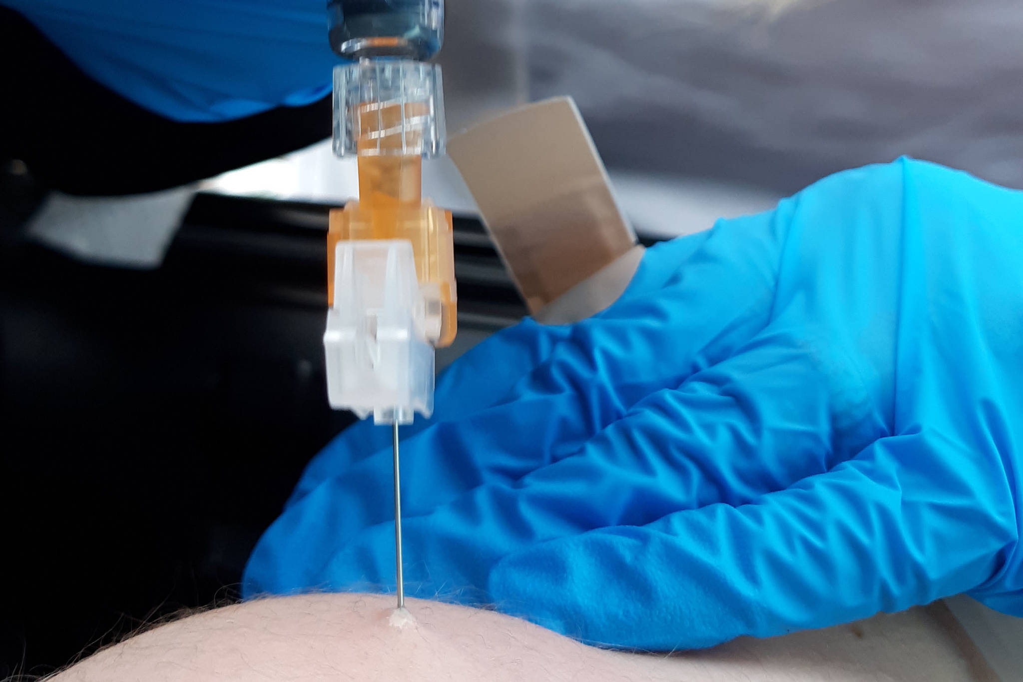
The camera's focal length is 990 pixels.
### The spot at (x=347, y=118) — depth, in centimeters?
6

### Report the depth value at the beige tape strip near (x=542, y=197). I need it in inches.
5

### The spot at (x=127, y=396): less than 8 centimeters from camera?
no

